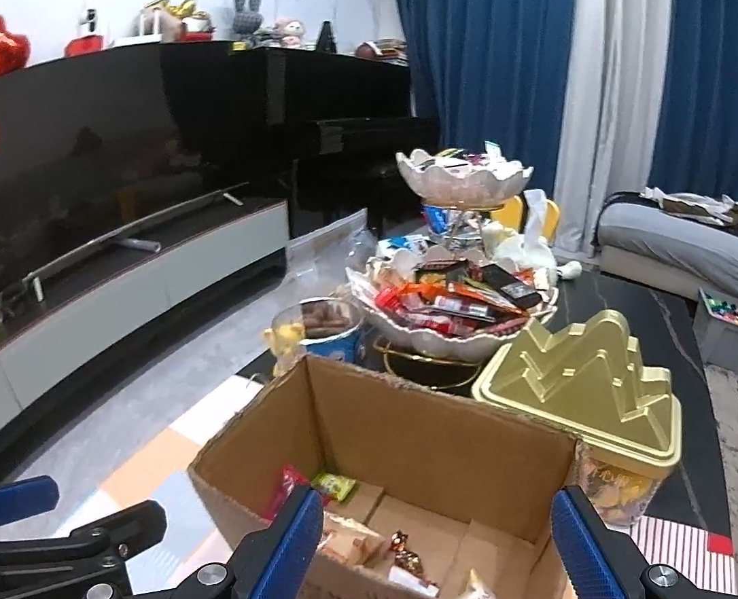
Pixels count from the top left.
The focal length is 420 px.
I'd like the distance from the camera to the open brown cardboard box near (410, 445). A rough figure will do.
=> 33 centimeters
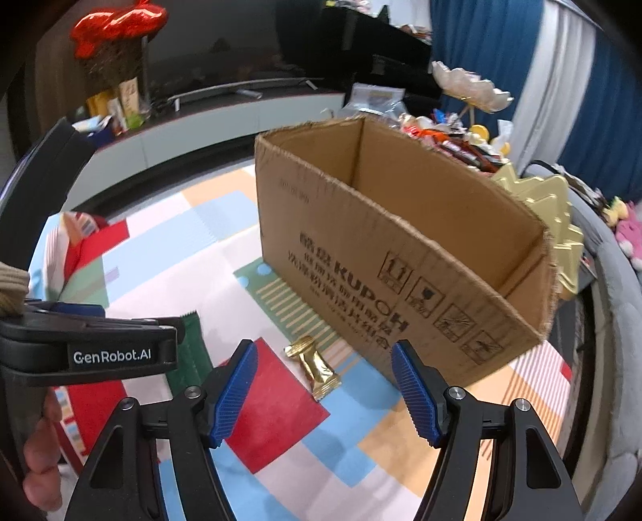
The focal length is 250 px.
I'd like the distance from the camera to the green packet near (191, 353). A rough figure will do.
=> 20 centimeters
